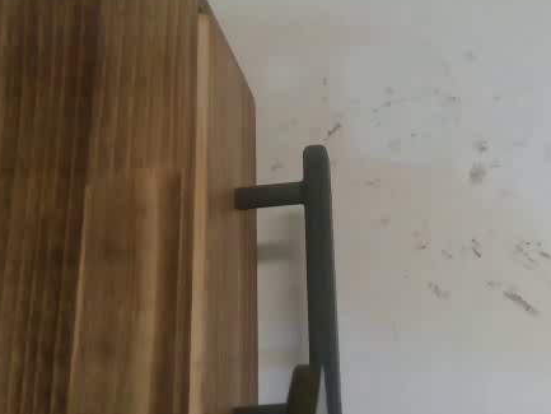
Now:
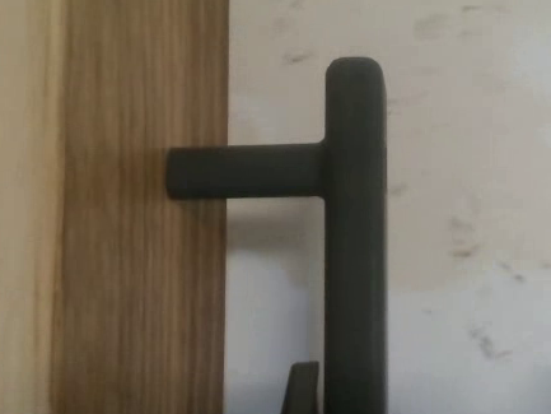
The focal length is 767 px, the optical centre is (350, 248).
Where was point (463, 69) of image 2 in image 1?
[414, 162]
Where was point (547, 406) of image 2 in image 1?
[469, 316]
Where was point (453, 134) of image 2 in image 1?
[412, 192]
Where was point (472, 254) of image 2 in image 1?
[426, 247]
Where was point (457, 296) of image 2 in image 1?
[420, 267]
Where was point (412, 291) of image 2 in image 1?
[397, 267]
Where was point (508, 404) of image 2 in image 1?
[449, 317]
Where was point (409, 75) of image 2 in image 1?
[387, 166]
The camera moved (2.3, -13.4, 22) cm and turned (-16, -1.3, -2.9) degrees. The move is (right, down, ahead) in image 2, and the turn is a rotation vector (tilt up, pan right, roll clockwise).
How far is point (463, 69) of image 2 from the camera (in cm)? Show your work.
Same point in image 1: (414, 162)
Lens distortion: small
With the camera's turn undone = (414, 162) rotated by (16, 1.3, 2.9) degrees = (447, -64)
Disparity in y = -64 − 69 = -133 px
Pixels from centre = -64 − 248 = -312 px
Depth = (focal length × move down − pixels from centre × move ahead) / disparity = (767 × (-13.4) − (-312) × 22) / (-133) = (-10277.8 − (-6864)) / (-133) = -3413.8 / (-133) = 25.7 cm
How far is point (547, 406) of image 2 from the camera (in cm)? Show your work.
Same point in image 1: (469, 316)
Lens distortion: small
With the camera's turn undone = (469, 316) rotated by (16, 1.3, 2.9) degrees = (491, 106)
Disparity in y = 106 − 406 = -300 px
Pixels from centre = 106 − 248 = -142 px
Depth = (focal length × move down − pixels from centre × move ahead) / disparity = (767 × (-13.4) − (-142) × 22) / (-300) = (-10277.8 − (-3124)) / (-300) = -7153.8 / (-300) = 23.8 cm
